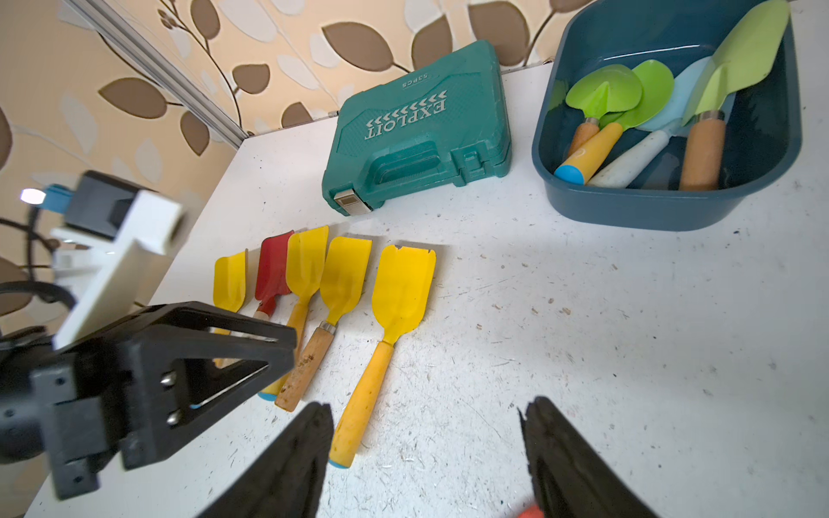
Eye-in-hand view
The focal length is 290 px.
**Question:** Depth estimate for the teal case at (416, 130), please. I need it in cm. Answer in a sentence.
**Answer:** Looking through the camera, the teal case at (416, 130) is about 35.2 cm away.

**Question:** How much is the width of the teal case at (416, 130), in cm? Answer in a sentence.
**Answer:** The physical width of the teal case at (416, 130) comes out to 23.9 cm.

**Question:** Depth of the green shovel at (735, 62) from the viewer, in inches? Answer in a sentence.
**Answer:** The camera is separated from the green shovel at (735, 62) by 9.0 in.

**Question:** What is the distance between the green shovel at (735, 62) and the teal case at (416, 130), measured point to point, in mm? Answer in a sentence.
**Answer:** The distance separating the green shovel at (735, 62) and the teal case at (416, 130) is roughly 281 mm.

